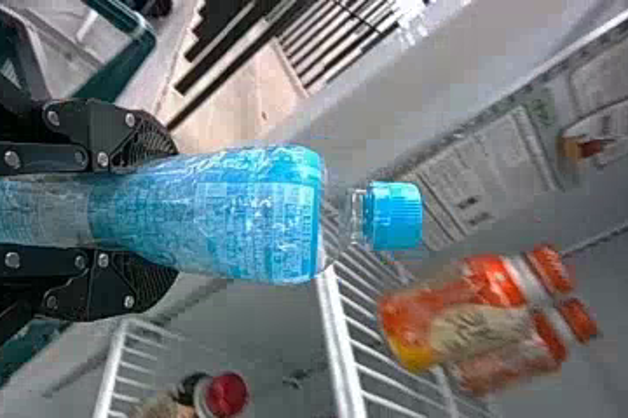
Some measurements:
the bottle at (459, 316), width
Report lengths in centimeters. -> 6.1
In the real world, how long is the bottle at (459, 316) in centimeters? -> 12.9
